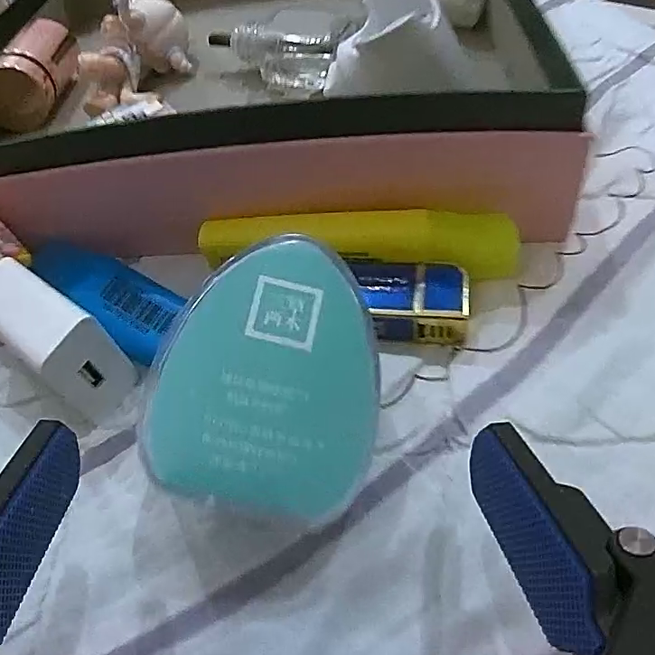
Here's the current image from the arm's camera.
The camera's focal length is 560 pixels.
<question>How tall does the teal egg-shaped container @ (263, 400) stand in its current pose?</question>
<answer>4.2 centimeters.</answer>
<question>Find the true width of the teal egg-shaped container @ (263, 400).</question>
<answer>5.1 centimeters.</answer>
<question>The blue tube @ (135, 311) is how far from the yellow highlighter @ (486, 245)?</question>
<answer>11.0 centimeters.</answer>
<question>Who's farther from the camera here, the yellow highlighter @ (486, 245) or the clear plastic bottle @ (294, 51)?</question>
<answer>The clear plastic bottle.</answer>
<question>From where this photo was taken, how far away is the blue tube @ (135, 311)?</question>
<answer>17.4 centimeters.</answer>
